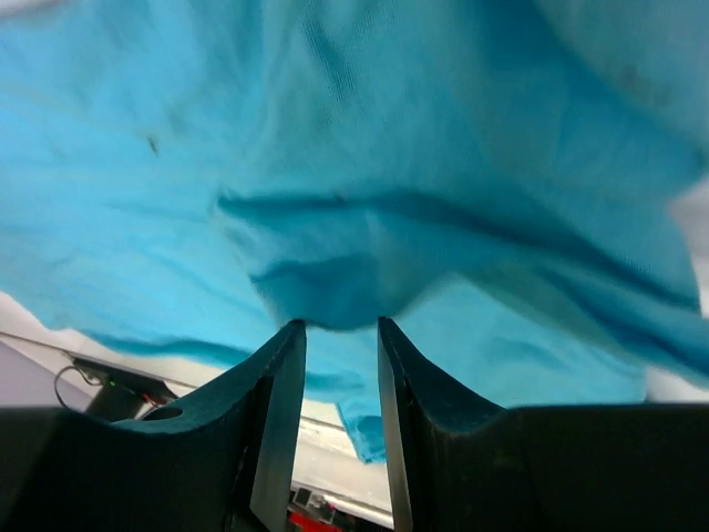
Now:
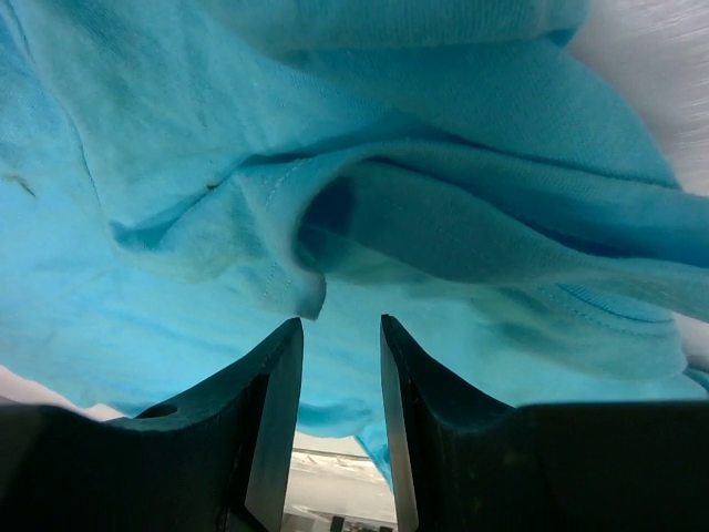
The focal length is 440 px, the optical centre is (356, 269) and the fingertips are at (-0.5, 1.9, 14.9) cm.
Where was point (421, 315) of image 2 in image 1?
[451, 317]
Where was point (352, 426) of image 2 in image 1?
[342, 395]
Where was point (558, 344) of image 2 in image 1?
[564, 365]
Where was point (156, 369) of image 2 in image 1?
[162, 311]
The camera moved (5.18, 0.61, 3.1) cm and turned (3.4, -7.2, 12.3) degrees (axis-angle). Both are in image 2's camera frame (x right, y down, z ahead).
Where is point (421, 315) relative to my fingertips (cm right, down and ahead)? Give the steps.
Same point in image 1: (451, 317)
Lens distortion: small
Corrected for the turn = (451, 317) rotated by (-3.4, 7.2, -12.3) degrees = (523, 317)
Shift in x = 523 - 421 = 102 px
Pixels from centre = 523 - 356 = 167 px
Depth = (focal length * move right - pixels from centre * move ahead) / shift = (440 * 5.18 - 167 * 3.1) / 102 = (2279.2 - 517.7) / 102 = 1761.5 / 102 = 17.3 cm
Right of the camera = (x - centre x) * depth / focal length = (421 - 356) * 17.3 / 440 = 2.6 cm
Down from the camera = (y - centre y) * depth / focal length = (315 - 269) * 17.3 / 440 = 1.8 cm
From the fingertips = (right, down, depth) - fingertips = (2.6, 1.8, 17.3) - (-0.5, 1.9, 14.9) = (3.1, -0.1, 2.4) cm
Between the fingers? no
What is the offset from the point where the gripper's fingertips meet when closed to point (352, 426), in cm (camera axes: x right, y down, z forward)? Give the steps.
Same point in image 1: (342, 395)
Lens distortion: small
Corrected for the turn = (342, 395) rotated by (-3.4, 7.2, -12.3) degrees = (428, 419)
Shift in x = 428 - 352 = 76 px
Pixels from centre = 428 - 356 = 72 px
Depth = (focal length * move right - pixels from centre * move ahead) / shift = (440 * 5.18 - 72 * 3.1) / 76 = (2279.2 - 223.2) / 76 = 2056 / 76 = 27.1 cm
Right of the camera = (x - centre x) * depth / focal length = (352 - 356) * 27.1 / 440 = -0.2 cm
Down from the camera = (y - centre y) * depth / focal length = (426 - 269) * 27.1 / 440 = 9.7 cm
From the fingertips = (right, down, depth) - fingertips = (-0.2, 9.7, 27.1) - (-0.5, 1.9, 14.9) = (0.3, 7.8, 12.2) cm
Between the fingers? no
